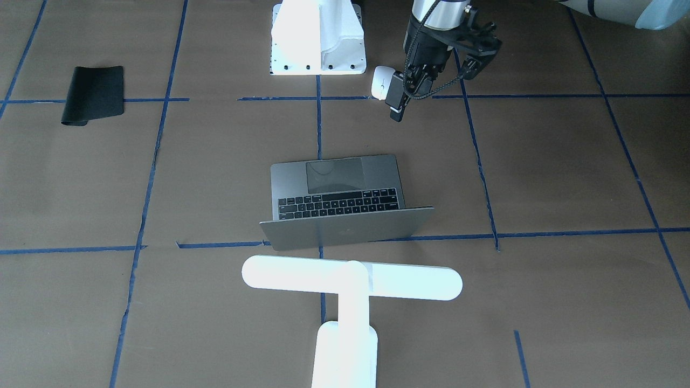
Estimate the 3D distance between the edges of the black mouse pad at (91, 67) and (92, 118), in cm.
16.1
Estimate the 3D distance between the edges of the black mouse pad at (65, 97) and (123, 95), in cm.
14.0
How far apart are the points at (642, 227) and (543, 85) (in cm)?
45.0
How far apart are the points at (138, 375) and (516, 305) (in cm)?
77.0
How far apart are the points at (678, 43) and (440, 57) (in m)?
1.092
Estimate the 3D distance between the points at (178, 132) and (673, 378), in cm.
121.7
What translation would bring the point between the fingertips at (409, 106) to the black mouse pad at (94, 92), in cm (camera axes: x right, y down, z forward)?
-77.1, -10.7, 29.4
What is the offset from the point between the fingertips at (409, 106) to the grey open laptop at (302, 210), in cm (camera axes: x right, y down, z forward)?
-21.6, 19.5, 17.6
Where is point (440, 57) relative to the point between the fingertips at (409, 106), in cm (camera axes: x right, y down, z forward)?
2.5, -4.2, -12.3
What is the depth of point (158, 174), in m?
0.884
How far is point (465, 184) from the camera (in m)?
0.915
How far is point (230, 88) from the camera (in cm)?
100.6
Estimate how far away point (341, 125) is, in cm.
96.5
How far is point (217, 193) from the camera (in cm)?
87.5
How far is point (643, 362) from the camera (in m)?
0.761
